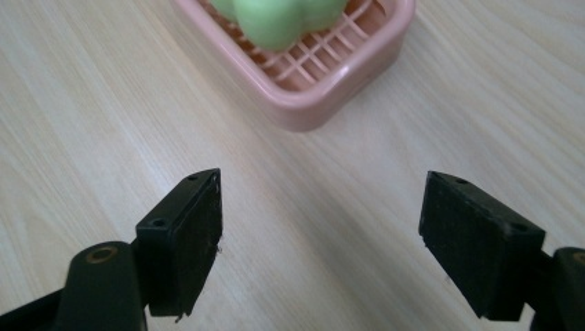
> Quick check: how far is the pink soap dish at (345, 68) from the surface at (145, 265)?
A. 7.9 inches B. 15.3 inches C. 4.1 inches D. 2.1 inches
C
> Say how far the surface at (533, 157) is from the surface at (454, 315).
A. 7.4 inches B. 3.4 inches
B
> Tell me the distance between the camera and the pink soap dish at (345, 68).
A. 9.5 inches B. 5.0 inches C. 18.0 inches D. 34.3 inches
B
